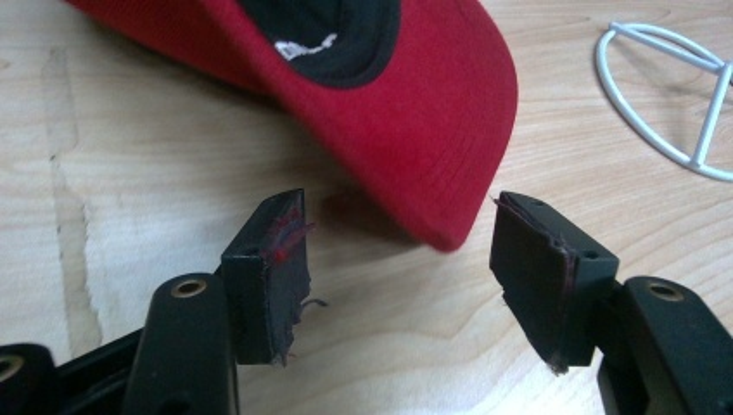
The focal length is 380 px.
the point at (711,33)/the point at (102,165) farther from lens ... The point at (711,33).
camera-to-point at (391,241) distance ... 6.2 inches.
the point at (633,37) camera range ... 10.4 inches.
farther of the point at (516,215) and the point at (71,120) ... The point at (71,120).
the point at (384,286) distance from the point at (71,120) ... 5.5 inches.
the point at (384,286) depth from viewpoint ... 5.8 inches.
